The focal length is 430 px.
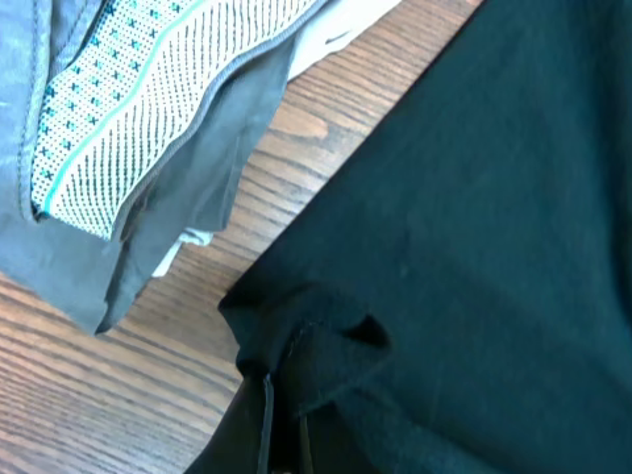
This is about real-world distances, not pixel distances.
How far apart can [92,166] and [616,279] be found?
242mm

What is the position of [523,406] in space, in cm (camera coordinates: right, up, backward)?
(9.9, -8.1, -21.1)

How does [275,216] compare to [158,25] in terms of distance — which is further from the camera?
[275,216]

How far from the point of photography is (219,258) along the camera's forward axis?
7.74 inches

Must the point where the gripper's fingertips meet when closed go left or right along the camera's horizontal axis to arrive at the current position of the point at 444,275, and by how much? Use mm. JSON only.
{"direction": "right", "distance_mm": 69}

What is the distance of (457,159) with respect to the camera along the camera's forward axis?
0.708 feet

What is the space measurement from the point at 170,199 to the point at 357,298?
10.4cm

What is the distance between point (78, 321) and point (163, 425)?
2.50 inches

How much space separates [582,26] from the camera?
0.763 feet

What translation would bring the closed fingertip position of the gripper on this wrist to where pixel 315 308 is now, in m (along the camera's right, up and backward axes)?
(0.007, 0.001, -0.099)

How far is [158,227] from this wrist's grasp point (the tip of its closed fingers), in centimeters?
7.7

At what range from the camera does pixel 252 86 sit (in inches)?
5.66

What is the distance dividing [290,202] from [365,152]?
1.74 inches

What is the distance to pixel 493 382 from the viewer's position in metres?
0.210

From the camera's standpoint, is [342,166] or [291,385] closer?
[291,385]

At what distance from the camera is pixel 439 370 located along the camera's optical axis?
20.7 cm

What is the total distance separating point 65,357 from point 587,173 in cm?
26.9

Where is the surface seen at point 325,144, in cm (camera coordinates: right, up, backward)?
(0.4, 4.5, -20.8)

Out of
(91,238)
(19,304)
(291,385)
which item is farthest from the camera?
(19,304)

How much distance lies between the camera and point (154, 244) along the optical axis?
0.149 m

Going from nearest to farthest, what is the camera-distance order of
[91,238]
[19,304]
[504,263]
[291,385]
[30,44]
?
[291,385], [30,44], [91,238], [19,304], [504,263]

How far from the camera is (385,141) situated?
8.34 inches

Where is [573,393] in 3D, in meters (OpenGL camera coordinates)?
(0.125, -0.076, -0.215)

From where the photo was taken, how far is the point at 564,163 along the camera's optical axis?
8.83 inches

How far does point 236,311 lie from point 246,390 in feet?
0.391

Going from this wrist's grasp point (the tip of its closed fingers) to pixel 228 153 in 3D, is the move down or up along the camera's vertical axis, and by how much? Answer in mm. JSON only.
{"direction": "up", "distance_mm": 62}

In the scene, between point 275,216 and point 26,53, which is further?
point 275,216
